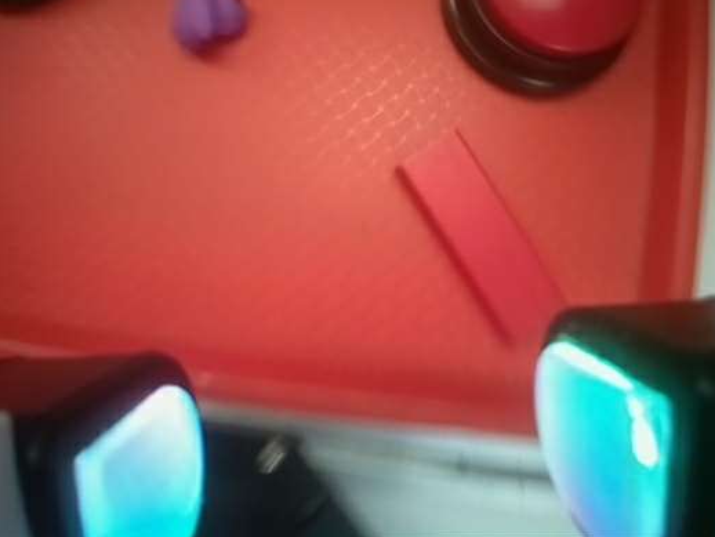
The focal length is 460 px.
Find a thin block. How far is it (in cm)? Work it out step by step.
Pixel: (482, 235)
Opposite edges: (460, 267), (519, 229)
Span in pixels = sqrt((519 - 460)^2 + (267 - 229)^2) = 70 px
Physical span: about 3.0 cm
Depth = focal length * physical span / span in pixels = 460 * 3.0 / 70 = 19.7 cm
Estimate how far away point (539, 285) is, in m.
0.194
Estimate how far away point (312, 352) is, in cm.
19.4
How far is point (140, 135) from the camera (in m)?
0.196
